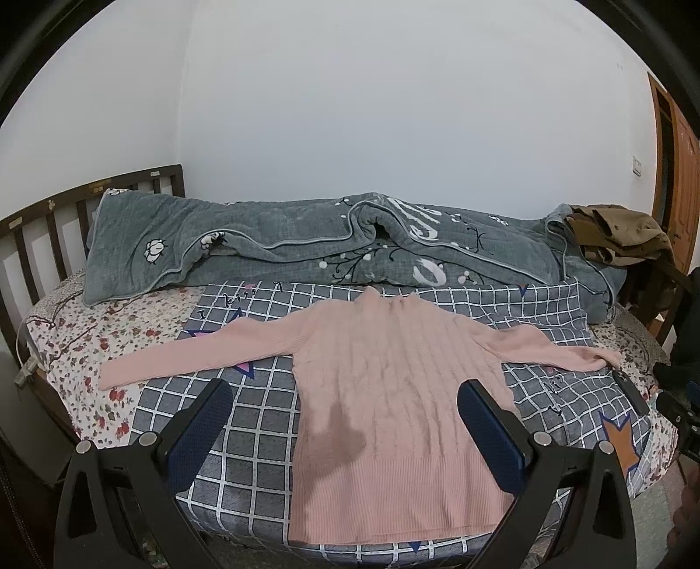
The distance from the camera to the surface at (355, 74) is 29.5 inches.
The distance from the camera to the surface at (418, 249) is 26.3 inches.
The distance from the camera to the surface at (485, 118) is 30.0 inches.
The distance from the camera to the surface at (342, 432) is 12.3 inches.
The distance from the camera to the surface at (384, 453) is 11.5 inches.
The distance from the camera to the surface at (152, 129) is 28.0 inches.
